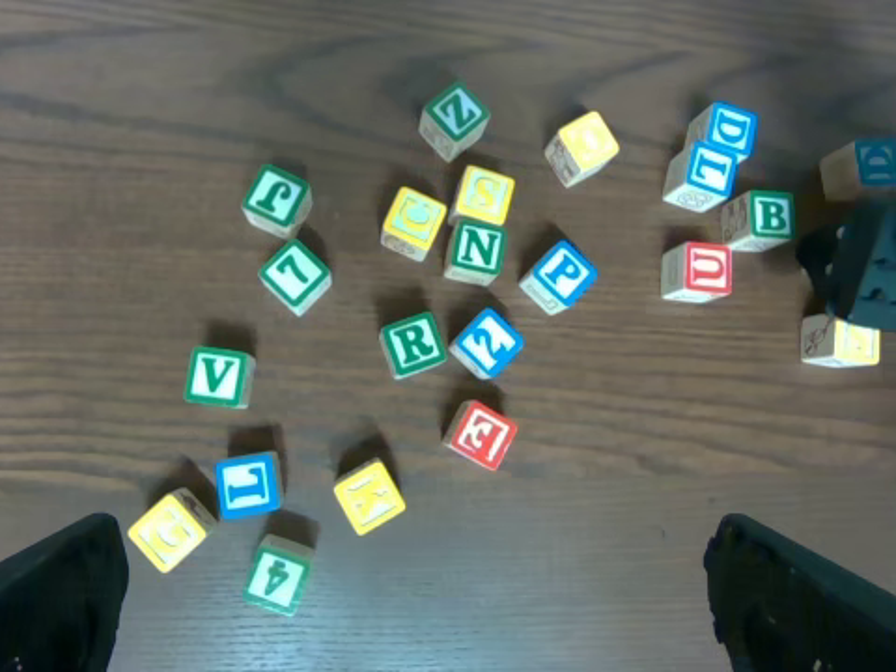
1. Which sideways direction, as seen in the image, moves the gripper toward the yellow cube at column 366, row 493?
left
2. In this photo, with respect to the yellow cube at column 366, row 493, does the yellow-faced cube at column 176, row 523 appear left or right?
left
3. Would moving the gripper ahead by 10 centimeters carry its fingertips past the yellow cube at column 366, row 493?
no
